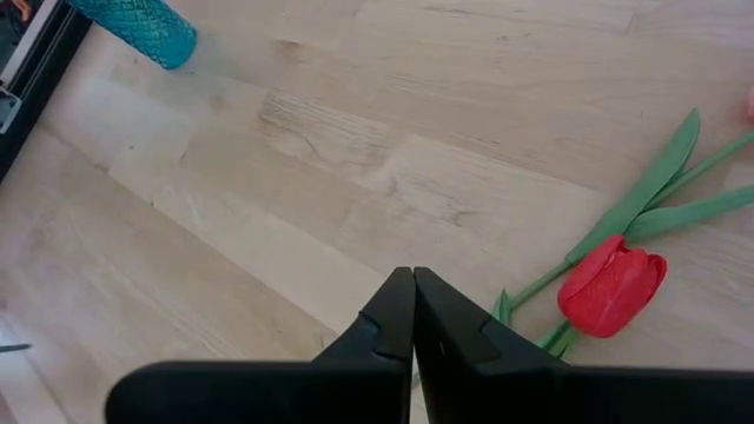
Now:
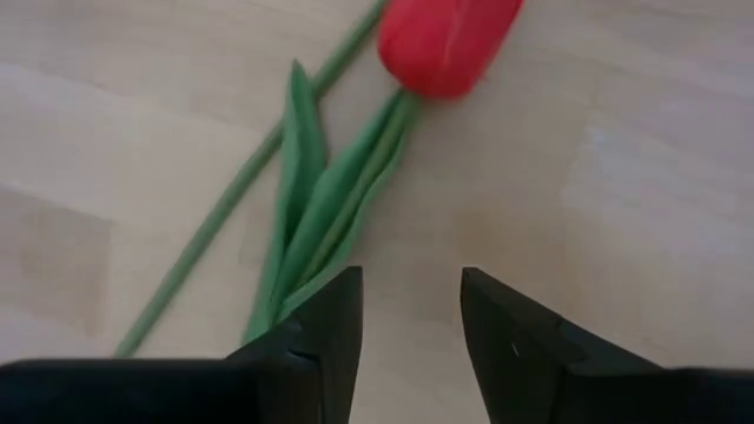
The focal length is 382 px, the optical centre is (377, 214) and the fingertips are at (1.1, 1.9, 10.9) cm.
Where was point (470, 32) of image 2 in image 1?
[617, 309]
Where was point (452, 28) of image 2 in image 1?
[606, 305]
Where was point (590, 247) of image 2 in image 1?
out of view
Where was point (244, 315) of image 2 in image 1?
out of view
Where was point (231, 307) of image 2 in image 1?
out of view
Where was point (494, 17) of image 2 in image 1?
[633, 303]
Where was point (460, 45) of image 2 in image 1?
[610, 315]
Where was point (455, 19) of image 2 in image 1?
[608, 301]
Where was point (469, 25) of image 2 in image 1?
[616, 305]
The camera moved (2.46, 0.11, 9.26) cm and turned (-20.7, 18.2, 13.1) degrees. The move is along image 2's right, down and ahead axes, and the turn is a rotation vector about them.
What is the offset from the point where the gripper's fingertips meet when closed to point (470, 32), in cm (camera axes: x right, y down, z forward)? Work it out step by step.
Same point in image 1: (617, 309)
Lens distortion: small
Corrected for the turn = (617, 309) rotated by (20.7, -18.2, -13.1) degrees = (470, 129)
Parallax in y = 129 − 32 = 97 px
Pixels from centre = 129 − 214 = -85 px
Depth = (focal length × move down − pixels from centre × move ahead) / parallax = (382 × 0.11 − (-85) × 9.26) / 97 = (42.02 − (-787.1)) / 97 = 829.12 / 97 = 8.5 cm
Right of the camera = (x − centre x) × depth / focal length = (470 − 377) × 8.5 / 382 = 2.1 cm
Down from the camera = (y − centre y) × depth / focal length = (32 − 214) × 8.5 / 382 = -4.0 cm
From the fingertips = (right, down, depth) − fingertips = (2.1, -4.0, 8.5) − (1.1, 1.9, 10.9) = (1.0, -5.9, -2.4) cm
Between the fingers? no
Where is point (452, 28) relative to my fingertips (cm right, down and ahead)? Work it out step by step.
Same point in image 1: (606, 305)
Lens distortion: small
Corrected for the turn = (606, 305) rotated by (20.7, -18.2, -13.1) degrees = (461, 128)
Parallax in y = 128 − 28 = 100 px
Pixels from centre = 128 − 214 = -86 px
Depth = (focal length × move down − pixels from centre × move ahead) / parallax = (382 × 0.11 − (-86) × 9.26) / 100 = (42.02 − (-796.36)) / 100 = 838.38 / 100 = 8.4 cm
Right of the camera = (x − centre x) × depth / focal length = (452 − 377) × 8.4 / 382 = 1.6 cm
Down from the camera = (y − centre y) × depth / focal length = (28 − 214) × 8.4 / 382 = -4.1 cm
From the fingertips = (right, down, depth) − fingertips = (1.6, -4.1, 8.4) − (1.1, 1.9, 10.9) = (0.5, -6.0, -2.5) cm
Between the fingers? no
